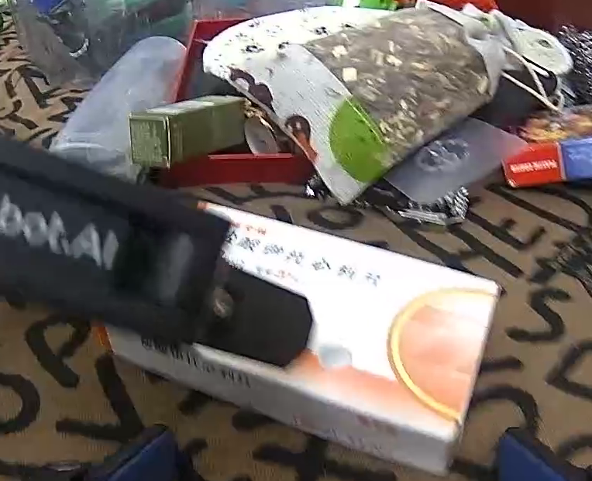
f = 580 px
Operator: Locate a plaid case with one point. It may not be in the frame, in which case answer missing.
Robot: missing
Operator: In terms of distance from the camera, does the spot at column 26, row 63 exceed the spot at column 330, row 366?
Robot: yes
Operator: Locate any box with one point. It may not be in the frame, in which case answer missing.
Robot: column 387, row 368
